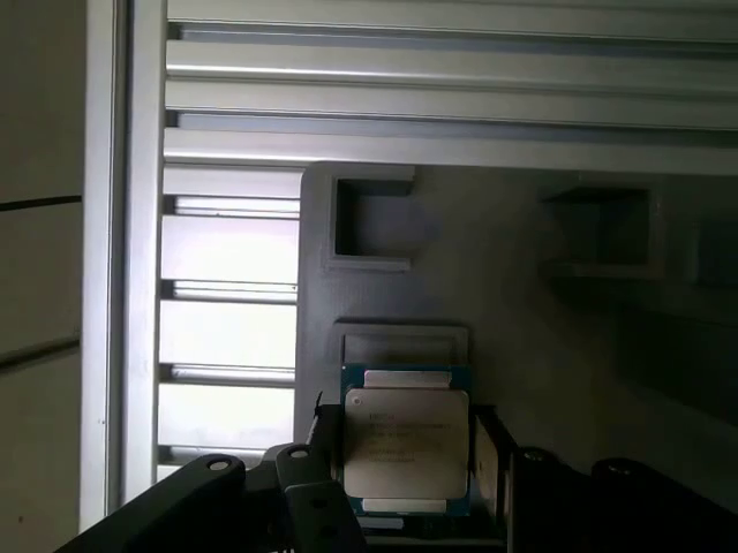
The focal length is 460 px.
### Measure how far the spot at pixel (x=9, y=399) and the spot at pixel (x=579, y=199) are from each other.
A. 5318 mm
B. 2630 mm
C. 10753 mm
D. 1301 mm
D

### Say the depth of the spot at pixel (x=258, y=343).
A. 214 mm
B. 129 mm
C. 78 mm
A

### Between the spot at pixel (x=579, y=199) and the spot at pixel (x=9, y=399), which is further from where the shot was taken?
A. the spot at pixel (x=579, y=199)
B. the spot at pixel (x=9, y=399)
B

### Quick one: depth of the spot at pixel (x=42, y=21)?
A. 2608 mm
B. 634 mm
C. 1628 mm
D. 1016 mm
D

